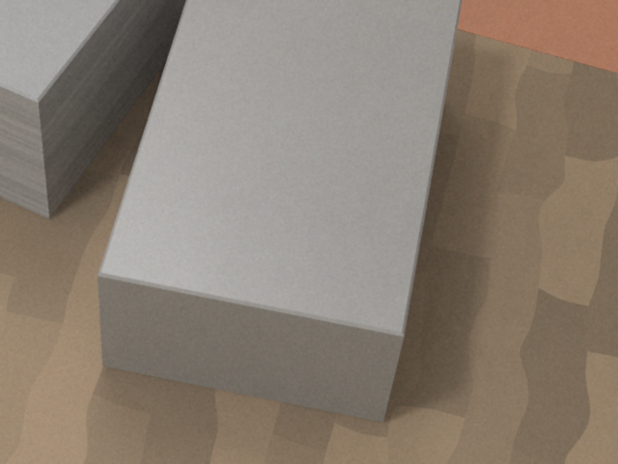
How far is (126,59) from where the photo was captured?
0.499 metres

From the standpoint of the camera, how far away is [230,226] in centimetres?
43.6

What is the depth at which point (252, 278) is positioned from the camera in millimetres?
426

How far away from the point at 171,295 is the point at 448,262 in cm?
10.9

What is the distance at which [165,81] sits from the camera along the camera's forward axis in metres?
0.466

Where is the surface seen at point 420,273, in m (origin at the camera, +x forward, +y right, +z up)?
(0.493, 0.036, -0.013)

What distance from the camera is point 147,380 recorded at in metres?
0.462

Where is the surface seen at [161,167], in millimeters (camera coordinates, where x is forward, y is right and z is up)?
(446, -42, 19)

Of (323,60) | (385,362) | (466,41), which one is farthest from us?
(466,41)

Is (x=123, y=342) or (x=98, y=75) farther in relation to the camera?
(x=98, y=75)

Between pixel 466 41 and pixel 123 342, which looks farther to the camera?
pixel 466 41

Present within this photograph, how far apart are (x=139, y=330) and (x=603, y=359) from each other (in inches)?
5.71

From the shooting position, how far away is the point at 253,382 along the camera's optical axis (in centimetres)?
45.4

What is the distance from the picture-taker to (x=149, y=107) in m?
0.524

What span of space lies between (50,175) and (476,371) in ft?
0.473

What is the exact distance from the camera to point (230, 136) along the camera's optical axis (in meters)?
0.455

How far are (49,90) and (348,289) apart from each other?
0.106 metres
